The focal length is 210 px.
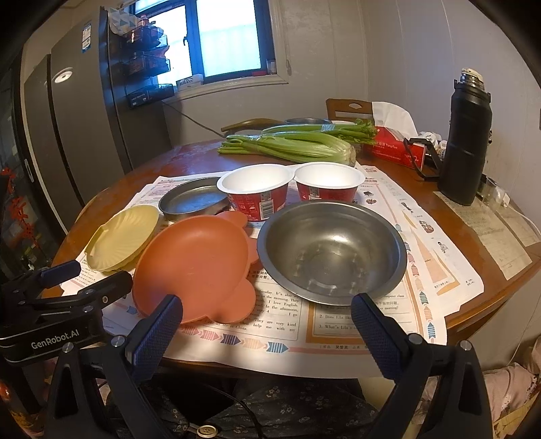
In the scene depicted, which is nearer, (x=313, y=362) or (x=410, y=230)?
(x=313, y=362)

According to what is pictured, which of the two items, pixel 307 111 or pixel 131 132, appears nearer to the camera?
pixel 131 132

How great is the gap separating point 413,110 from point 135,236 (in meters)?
1.29

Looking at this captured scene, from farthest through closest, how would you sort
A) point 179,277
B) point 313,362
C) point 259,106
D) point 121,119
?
point 259,106, point 121,119, point 179,277, point 313,362

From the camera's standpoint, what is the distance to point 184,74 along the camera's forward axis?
1.12 metres

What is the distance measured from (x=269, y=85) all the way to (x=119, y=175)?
1.11m

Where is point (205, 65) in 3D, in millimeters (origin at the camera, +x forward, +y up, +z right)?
(1112, 1291, -478)

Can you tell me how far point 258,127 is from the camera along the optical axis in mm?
1323

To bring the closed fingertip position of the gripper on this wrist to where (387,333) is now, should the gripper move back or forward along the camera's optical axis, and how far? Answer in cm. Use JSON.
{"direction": "back", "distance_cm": 6.1}

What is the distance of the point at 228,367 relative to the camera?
0.14 meters

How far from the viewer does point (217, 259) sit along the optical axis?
23.2cm

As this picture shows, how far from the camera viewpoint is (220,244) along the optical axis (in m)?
0.24

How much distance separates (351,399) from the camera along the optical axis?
202 millimetres

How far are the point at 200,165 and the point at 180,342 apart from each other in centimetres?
48.7

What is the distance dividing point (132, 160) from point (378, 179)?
45.02 inches

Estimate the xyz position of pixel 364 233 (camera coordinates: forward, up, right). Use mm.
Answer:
(222, 3, 111)

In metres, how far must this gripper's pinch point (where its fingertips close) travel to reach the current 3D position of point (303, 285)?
0.08

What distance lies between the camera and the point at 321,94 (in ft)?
3.92

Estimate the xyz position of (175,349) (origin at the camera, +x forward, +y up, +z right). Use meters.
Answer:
(0.152, -0.101, -0.083)

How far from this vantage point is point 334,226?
240 millimetres

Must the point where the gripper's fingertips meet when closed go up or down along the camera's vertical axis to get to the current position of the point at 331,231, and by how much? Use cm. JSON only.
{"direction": "up", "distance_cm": 4.2}

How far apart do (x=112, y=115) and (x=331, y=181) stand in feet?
3.49

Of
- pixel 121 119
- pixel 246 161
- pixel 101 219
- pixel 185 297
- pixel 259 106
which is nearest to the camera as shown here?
pixel 185 297

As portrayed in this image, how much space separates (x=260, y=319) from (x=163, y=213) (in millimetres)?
230

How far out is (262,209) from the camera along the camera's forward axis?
0.875ft

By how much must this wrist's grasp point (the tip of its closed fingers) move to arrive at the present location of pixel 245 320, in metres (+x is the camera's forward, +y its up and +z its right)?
(0.045, -0.039, -0.022)

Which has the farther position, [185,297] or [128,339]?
[185,297]
